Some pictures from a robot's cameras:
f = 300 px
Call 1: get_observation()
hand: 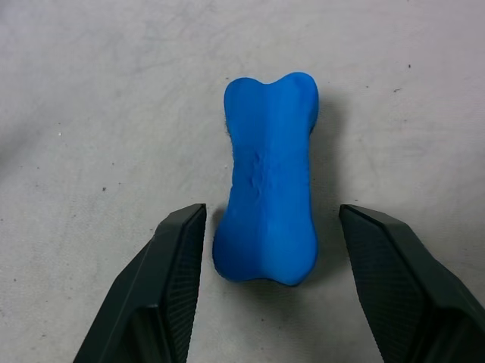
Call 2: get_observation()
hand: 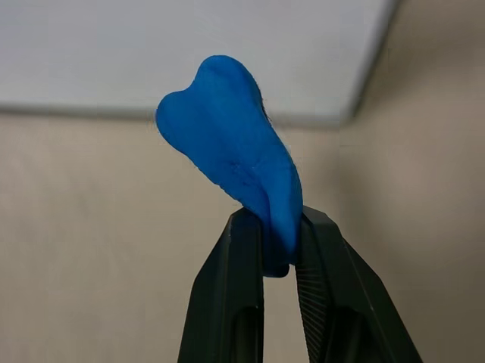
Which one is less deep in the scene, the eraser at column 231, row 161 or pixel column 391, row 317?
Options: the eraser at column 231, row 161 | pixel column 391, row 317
pixel column 391, row 317
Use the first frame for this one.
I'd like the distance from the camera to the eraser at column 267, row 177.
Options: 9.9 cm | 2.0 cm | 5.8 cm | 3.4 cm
9.9 cm
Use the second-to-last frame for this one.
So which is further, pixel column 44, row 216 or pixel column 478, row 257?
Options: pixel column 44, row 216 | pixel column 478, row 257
pixel column 44, row 216
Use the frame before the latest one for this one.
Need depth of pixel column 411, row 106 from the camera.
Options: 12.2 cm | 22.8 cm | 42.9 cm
12.2 cm
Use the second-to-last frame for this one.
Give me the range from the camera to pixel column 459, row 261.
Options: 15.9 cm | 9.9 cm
9.9 cm
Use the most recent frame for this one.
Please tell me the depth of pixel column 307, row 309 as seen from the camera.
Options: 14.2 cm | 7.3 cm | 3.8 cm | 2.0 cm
7.3 cm
